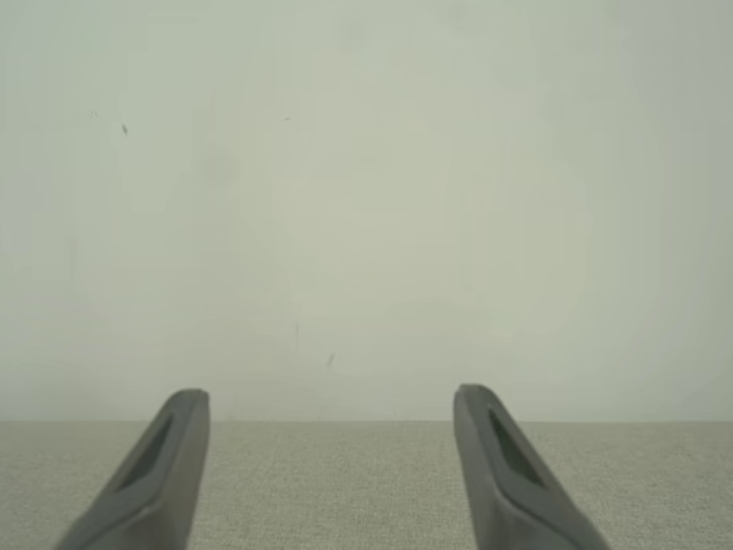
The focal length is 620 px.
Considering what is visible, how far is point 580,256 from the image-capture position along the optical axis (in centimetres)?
59.5

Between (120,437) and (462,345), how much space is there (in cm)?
33.6

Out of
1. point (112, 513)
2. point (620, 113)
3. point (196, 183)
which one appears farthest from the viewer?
point (196, 183)

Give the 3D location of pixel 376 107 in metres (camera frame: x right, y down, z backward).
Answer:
(0.009, -0.150, -0.597)

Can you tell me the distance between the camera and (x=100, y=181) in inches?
25.27

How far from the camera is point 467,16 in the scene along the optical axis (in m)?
0.576

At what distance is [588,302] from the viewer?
0.601 metres

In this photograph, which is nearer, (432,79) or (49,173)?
(432,79)

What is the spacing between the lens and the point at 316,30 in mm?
593

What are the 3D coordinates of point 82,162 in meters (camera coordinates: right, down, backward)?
(-0.286, -0.112, -0.640)

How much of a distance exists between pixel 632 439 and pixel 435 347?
23.3 centimetres

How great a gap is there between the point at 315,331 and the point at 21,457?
298 mm

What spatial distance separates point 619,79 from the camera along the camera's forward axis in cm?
56.8

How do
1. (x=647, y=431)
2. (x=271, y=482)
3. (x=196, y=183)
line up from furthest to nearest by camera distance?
1. (x=196, y=183)
2. (x=647, y=431)
3. (x=271, y=482)

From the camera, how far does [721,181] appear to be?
57.0 cm

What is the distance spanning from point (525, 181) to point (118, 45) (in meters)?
0.402

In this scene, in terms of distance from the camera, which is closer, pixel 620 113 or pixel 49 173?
pixel 620 113

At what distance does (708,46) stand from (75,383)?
2.318ft

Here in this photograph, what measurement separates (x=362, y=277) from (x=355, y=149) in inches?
4.71

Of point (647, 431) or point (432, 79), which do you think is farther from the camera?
point (432, 79)

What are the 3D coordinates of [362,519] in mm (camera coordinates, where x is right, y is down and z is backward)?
(-2, 140, -337)

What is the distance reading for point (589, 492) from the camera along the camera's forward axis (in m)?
0.358

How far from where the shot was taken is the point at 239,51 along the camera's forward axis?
23.80 inches
